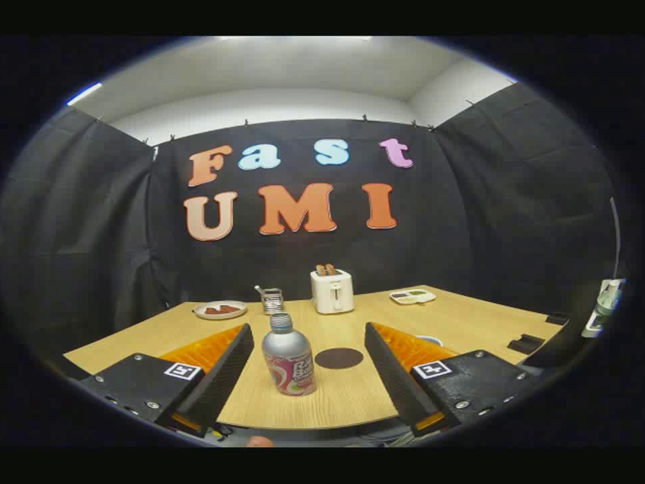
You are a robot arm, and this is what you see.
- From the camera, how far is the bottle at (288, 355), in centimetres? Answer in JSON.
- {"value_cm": 24.3}
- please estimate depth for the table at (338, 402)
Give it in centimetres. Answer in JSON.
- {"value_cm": 23.5}
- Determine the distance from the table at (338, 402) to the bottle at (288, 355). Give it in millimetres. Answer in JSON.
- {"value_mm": 122}
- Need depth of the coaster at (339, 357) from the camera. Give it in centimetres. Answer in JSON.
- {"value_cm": 38.8}
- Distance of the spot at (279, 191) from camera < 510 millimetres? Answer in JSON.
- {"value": false}
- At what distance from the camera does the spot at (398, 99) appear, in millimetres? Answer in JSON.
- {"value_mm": 1460}
